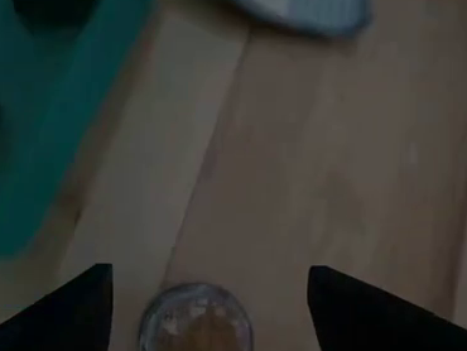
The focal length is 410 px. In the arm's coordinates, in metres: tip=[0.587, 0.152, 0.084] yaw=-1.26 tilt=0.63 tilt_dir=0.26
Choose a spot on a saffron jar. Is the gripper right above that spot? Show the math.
Saffron jar: at (196, 341)
Where the gripper would land: (208, 290)
Error right in the picture ≈ -0.004 m
Error up in the picture ≈ -0.016 m
Picture right, in the arm's axes = (cos(yaw), sin(yaw)) = (cos(-1.26), sin(-1.26)) = (0.306, -0.952)
Picture up, in the arm's axes = (-sin(yaw), cos(yaw)) = (0.952, 0.306)
Move = error right × picture right + error up × picture up = -0.004 × (0.306, -0.952) + (-0.016) × (0.952, 0.306) = (-0.016, -0.001) m
Target = tip + move = (0.587, 0.152) + (-0.016, -0.001) = (0.571, 0.151) m
Distance to move = √((-0.016)² + (-0.001)²) = 0.016 m
Lined up (within 0.02 m)? 0.016 < 0.02, so yes
